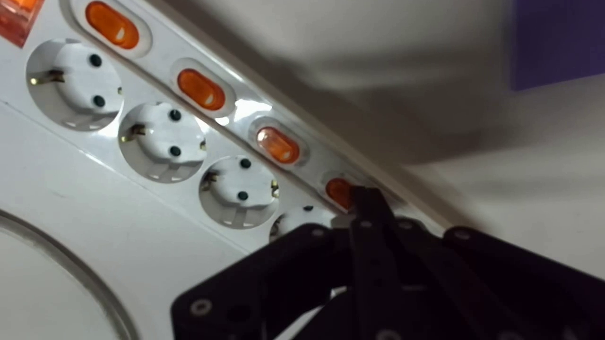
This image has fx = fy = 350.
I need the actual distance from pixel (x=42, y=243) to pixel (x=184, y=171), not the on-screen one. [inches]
approximately 4.8 inches
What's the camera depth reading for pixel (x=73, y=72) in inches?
approximately 6.3 inches
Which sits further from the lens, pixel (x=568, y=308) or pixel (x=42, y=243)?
pixel (x=42, y=243)
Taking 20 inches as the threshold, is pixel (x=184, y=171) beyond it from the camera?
no
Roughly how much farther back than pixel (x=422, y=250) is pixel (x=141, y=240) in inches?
approximately 4.6 inches
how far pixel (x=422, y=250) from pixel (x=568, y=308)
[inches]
approximately 1.6 inches
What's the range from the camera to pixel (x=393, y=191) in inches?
approximately 6.8 inches
